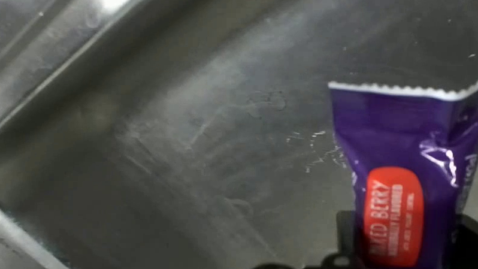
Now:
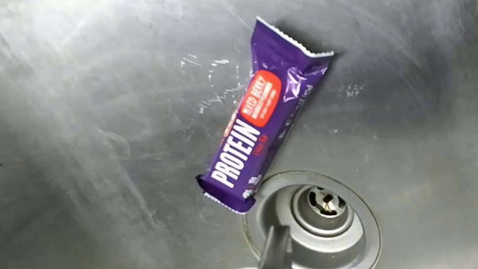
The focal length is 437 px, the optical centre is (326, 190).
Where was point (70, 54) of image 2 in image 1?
[198, 149]
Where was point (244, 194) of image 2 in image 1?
hidden
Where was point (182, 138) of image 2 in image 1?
[294, 193]
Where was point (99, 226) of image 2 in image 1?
out of view
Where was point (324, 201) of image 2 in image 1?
hidden
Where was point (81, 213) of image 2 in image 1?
[222, 264]
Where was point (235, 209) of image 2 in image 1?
hidden
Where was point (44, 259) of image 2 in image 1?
out of view
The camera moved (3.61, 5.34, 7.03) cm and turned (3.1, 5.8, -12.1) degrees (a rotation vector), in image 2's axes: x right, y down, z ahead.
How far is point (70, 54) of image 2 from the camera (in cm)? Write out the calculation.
Same point in image 1: (198, 149)
Lens distortion: small
Corrected for the turn = (198, 149) rotated by (-3.1, -5.8, 12.1) degrees = (159, 140)
Parallax in x = 159 - 70 = 89 px
Pixels from centre = 159 - 326 = -167 px
Depth = (focal length · move right - pixels from centre · move ahead) / parallax = (437 · 3.61 - (-167) · 7.03) / 89 = (1577.57 - (-1174.01)) / 89 = 2751.58 / 89 = 30.9 cm
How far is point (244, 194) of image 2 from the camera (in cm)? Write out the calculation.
Same point in image 1: hidden, so can't triangulate
Depth by eye ≈ 32.4 cm
